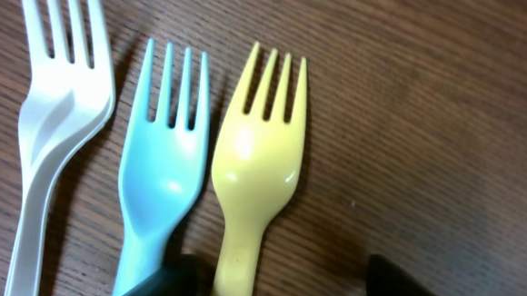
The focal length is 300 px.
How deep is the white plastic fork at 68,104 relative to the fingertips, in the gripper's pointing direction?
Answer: Around 2.1 centimetres.
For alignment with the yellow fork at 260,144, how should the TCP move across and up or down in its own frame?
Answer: Left: 0.6 centimetres, up: 3.9 centimetres.
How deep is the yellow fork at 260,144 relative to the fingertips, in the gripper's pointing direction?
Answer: Around 1.0 centimetres.
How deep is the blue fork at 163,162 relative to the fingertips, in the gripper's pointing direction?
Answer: Around 1.2 centimetres.
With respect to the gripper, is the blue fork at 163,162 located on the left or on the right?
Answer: Left.
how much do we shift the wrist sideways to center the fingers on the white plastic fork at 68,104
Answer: Left: 6.8 centimetres.
